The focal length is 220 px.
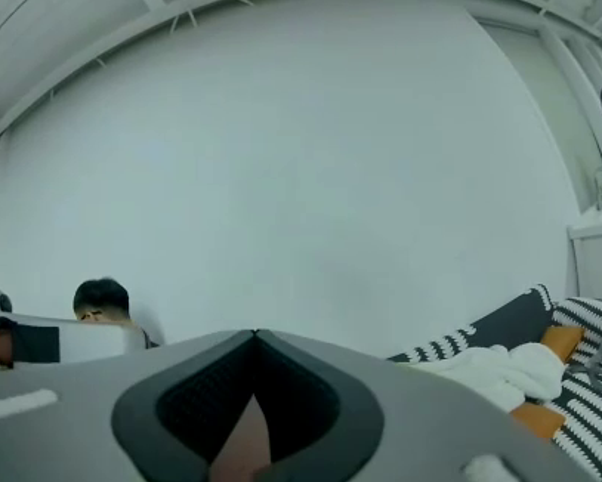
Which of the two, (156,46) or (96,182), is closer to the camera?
(96,182)

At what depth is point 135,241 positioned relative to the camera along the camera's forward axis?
70.4 cm

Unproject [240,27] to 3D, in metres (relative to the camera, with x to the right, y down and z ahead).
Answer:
(-0.272, -1.145, 0.864)

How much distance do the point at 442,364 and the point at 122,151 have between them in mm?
1474

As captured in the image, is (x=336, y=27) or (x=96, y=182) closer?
(x=96, y=182)

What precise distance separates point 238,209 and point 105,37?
1445mm

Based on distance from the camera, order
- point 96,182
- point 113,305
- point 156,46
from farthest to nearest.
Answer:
point 156,46, point 96,182, point 113,305

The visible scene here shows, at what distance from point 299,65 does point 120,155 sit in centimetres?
90.9

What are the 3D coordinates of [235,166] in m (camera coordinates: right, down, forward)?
(-0.236, -0.278, 0.774)

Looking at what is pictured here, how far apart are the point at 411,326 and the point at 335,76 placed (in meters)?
1.071

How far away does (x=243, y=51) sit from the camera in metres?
0.847

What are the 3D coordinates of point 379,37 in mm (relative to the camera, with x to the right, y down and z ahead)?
(467, -1045, 912)

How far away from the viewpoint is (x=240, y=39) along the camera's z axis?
854 millimetres

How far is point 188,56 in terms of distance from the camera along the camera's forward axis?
0.819 m

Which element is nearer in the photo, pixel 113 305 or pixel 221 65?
pixel 113 305

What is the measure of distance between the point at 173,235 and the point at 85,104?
3.295ft

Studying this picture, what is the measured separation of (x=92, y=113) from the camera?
2.393ft

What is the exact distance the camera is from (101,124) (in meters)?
0.725

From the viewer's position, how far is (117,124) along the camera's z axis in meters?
0.735

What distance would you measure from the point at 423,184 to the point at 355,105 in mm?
422

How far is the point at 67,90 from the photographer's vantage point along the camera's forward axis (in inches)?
28.54

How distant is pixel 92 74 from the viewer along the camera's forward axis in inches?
29.69

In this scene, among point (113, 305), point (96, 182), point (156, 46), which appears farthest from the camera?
point (156, 46)
